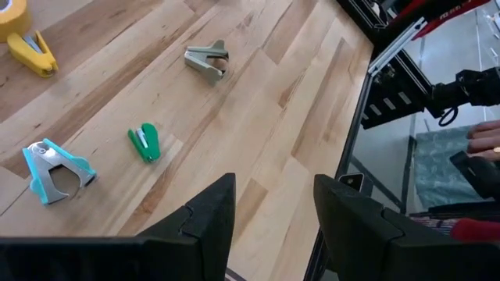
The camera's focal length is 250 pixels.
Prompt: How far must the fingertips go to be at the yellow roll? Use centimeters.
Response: approx. 27.9 cm

